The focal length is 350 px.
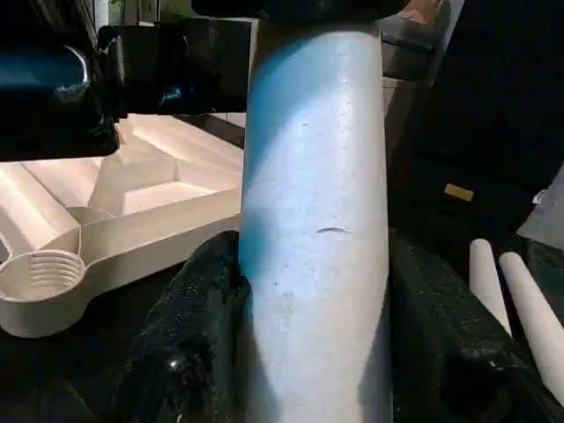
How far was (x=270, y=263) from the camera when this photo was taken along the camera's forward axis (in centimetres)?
8.5

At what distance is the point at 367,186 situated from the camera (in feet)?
0.301

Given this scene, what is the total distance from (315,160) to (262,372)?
0.173ft

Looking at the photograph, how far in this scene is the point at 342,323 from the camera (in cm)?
8.0

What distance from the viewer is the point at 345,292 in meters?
0.082

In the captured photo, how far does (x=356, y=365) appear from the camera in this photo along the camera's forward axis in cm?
7.9

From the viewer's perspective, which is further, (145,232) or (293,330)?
(145,232)

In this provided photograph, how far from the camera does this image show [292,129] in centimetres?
9.2

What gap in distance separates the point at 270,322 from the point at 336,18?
3.33 inches

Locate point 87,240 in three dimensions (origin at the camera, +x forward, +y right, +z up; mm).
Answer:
(305, -172, -20)

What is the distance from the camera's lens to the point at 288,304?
0.081 m

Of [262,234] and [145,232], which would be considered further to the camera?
[145,232]

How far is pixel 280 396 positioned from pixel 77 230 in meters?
0.287

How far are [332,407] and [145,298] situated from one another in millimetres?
247

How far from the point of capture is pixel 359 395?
0.078 meters

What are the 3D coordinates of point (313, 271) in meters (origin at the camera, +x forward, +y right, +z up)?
(0.082, 0.007, -0.013)

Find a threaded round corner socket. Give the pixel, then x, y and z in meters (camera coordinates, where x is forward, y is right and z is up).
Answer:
[31, 281], at (0.268, -0.195, -0.050)
